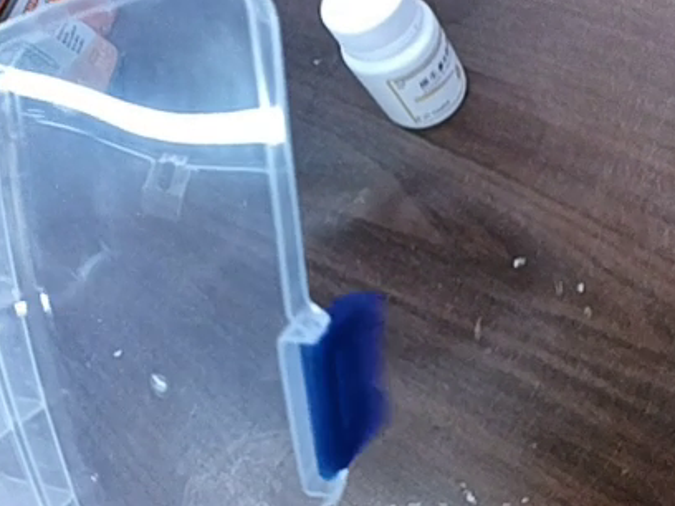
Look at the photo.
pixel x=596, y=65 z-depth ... 18 cm.
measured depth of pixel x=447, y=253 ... 19 cm.
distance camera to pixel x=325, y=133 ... 23 cm.
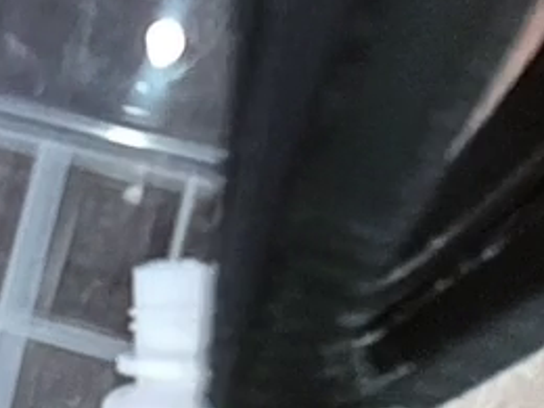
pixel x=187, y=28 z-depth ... 13 cm.
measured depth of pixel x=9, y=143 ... 13 cm.
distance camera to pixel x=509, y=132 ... 7 cm.
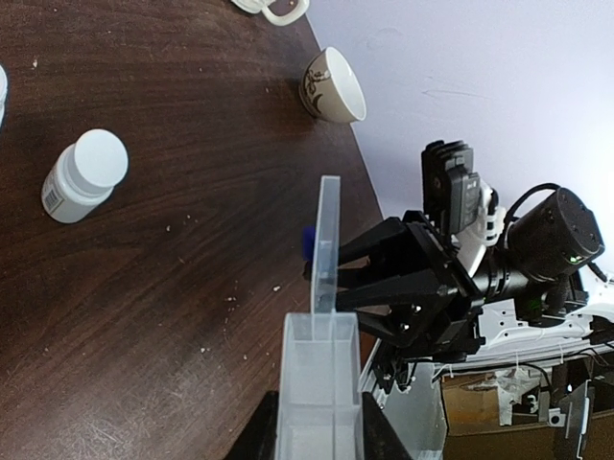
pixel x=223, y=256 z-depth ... 25 cm.
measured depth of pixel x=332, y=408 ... 7 cm.
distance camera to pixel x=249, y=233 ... 29 cm.
